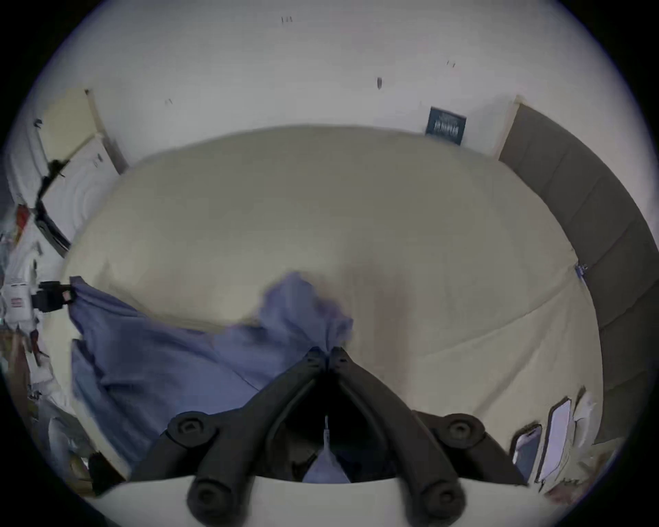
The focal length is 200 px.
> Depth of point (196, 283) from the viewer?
It's about 249 millimeters away.
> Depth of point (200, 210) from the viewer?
It's about 343 millimeters away.
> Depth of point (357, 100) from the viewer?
It's about 581 millimeters away.
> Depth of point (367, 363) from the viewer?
It's about 194 millimeters away.
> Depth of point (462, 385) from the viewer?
It's about 168 millimeters away.
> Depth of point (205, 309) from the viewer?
It's about 228 millimeters away.
